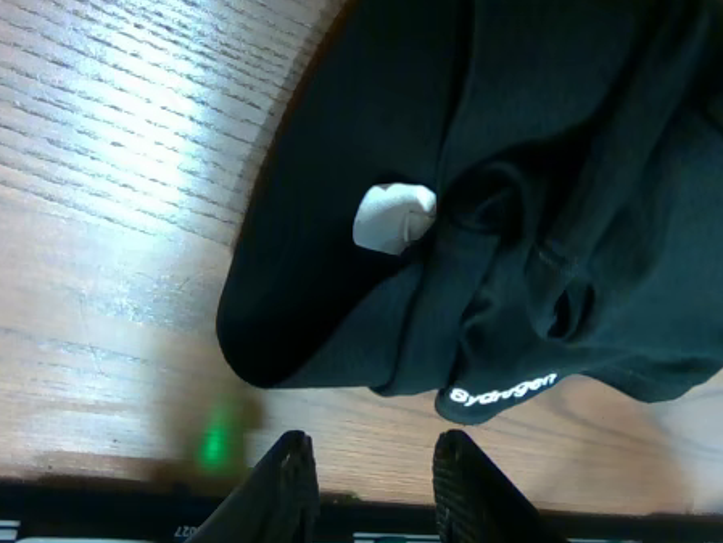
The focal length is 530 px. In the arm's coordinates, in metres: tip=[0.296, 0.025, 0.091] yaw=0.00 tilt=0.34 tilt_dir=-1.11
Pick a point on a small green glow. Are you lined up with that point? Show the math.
Small green glow: at (214, 450)
Going straight down, the gripper lands at: (326, 174)
Gap right in the image ≈ -0.073 m
Gap up in the image ≈ -0.186 m
Image right, in the arm's axes = (cos(yaw), sin(yaw)) = (cos(0.00), sin(0.00)) = (1.000, 0.000)
Image up, in the arm's axes = (-sin(yaw), cos(yaw)) = (0.000, 1.000)
Move = gap right × image right + gap up × image up = -0.073 × (1.000, 0.000) + (-0.186) × (0.000, 1.000) = (-0.073, -0.186) m
Goal = tip + move = (0.296, 0.025) + (-0.073, -0.186) = (0.223, -0.161) m
Length of the move = √((-0.073)² + (-0.186)²) = 0.200 m
Lined up (within 0.02 m)? 0.200 ≥ 0.02, so no
